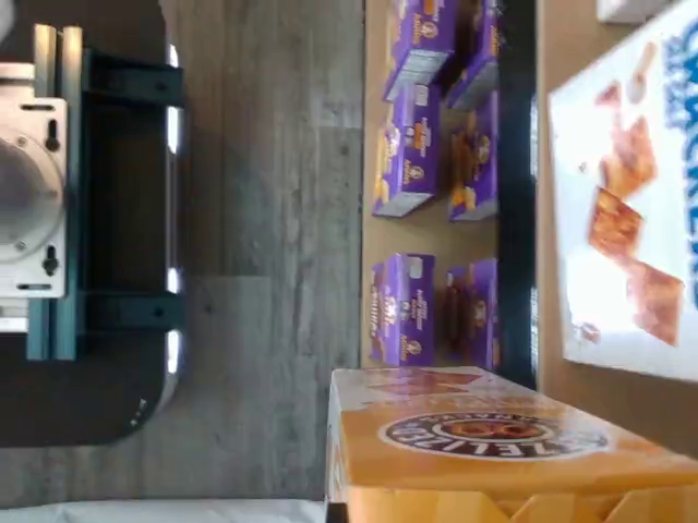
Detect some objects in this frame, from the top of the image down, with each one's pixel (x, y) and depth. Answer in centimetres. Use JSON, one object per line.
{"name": "purple box", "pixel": [422, 33], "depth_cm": 82.7}
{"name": "cardboard shelf", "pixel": [570, 36], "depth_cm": 36.4}
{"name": "purple box", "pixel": [480, 76], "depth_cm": 89.6}
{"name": "purple box", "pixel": [473, 147], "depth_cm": 90.5}
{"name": "purple box", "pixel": [407, 165], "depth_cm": 81.4}
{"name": "cardboard shelf", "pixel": [509, 238], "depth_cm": 39.9}
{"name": "purple box", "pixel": [472, 319], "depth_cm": 87.7}
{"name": "purple box", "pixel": [401, 328], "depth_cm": 79.6}

